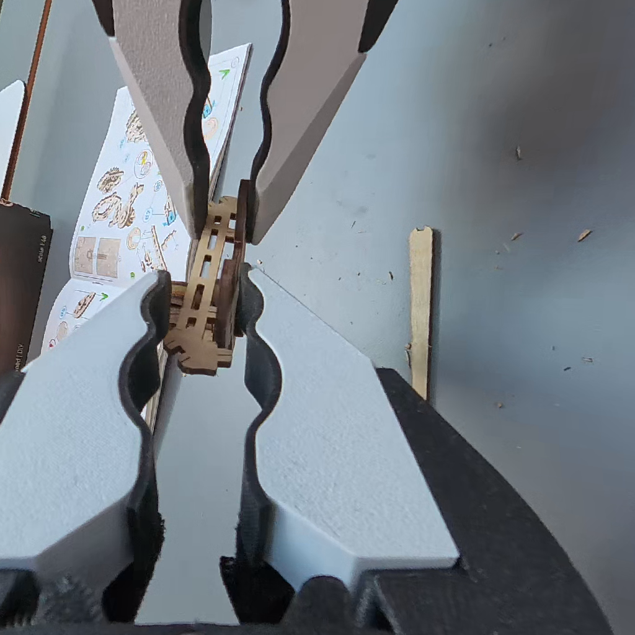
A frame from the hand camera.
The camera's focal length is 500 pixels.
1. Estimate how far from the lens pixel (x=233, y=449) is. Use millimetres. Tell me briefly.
Pixel (x=233, y=449) sits 235 mm from the camera.
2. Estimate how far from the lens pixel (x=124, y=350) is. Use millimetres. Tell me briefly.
Pixel (x=124, y=350) sits 93 mm from the camera.
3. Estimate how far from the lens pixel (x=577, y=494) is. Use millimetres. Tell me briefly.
Pixel (x=577, y=494) sits 165 mm from the camera.
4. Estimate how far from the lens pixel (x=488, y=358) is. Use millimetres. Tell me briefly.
Pixel (x=488, y=358) sits 185 mm from the camera.
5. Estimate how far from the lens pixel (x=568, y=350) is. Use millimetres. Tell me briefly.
Pixel (x=568, y=350) sits 174 mm from the camera.
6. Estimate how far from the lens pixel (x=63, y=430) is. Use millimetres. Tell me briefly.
Pixel (x=63, y=430) sits 74 mm from the camera.
